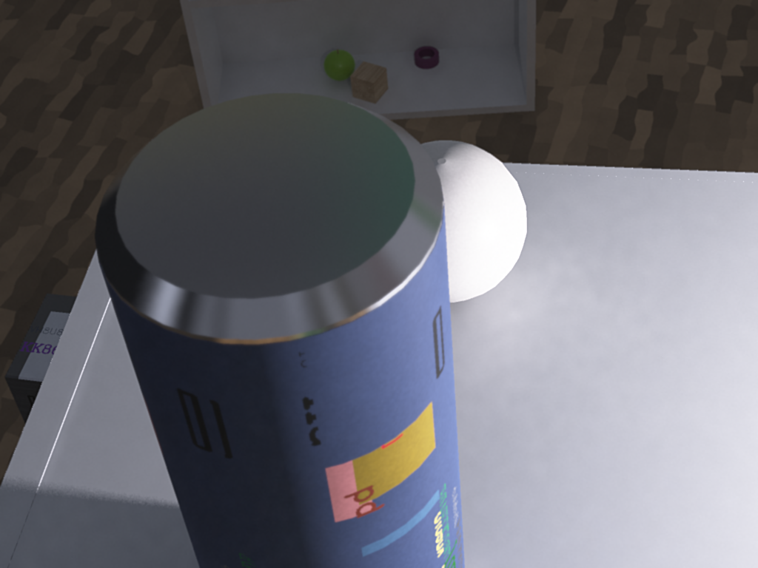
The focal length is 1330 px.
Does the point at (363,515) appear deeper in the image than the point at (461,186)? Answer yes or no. No.
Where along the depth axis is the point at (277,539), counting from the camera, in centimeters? Roughly 22.1 centimeters.
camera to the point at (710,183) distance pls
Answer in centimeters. Roughly 38.6 centimeters.
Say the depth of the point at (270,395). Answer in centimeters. Roughly 19.3 centimeters.
